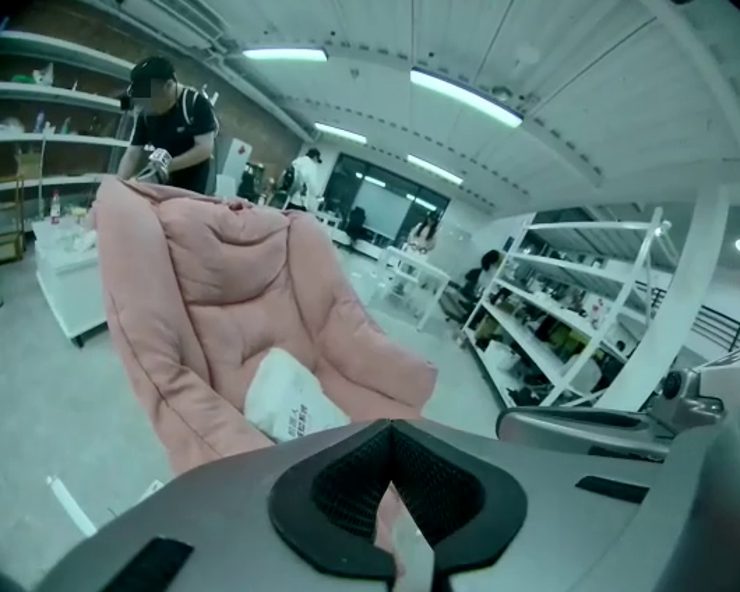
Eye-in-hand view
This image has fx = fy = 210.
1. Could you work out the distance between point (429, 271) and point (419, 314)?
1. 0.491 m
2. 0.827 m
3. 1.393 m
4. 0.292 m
2
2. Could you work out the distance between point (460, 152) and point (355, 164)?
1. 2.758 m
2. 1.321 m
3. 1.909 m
1
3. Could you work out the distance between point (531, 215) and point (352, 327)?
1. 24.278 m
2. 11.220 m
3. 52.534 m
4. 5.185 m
4
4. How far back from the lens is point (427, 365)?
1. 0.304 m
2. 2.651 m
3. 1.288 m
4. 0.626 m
4
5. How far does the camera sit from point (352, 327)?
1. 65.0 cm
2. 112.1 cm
1
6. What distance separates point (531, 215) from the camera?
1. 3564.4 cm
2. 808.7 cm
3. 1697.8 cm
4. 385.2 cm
4
